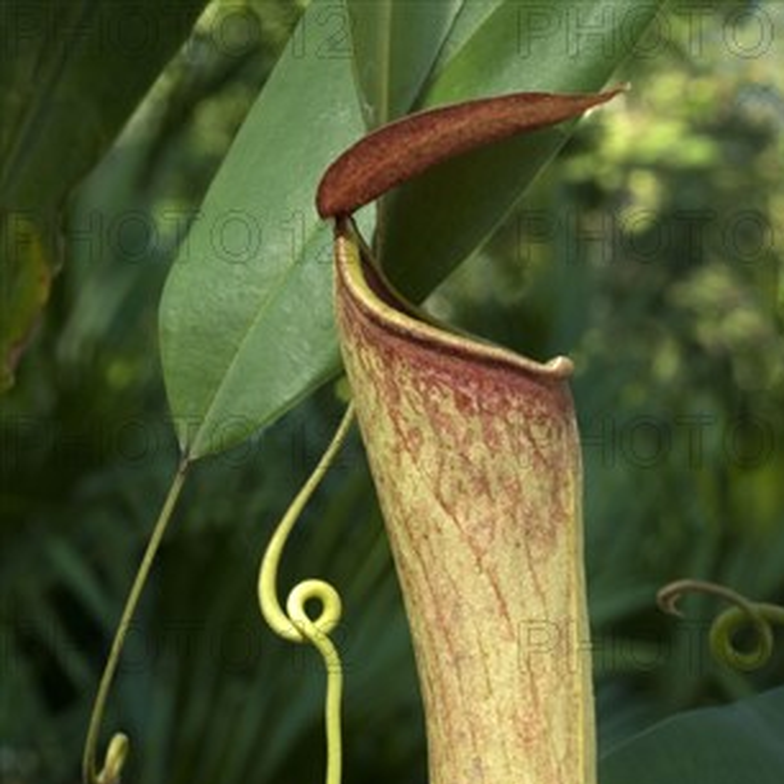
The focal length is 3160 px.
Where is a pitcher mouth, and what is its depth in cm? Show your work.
Position in the image: (418, 321)
Opposite edges: (336, 262), (567, 380)
Apparent size = sqrt((567 - 336)^2 + (380 - 262)^2) = 259 px
Physical size: about 4.4 cm
Depth = focal length * physical size / apparent size = 3160 * 4.4 / 259 = 53.7 cm
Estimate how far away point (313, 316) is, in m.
0.639
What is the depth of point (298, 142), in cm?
63.2
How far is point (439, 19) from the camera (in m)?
0.612
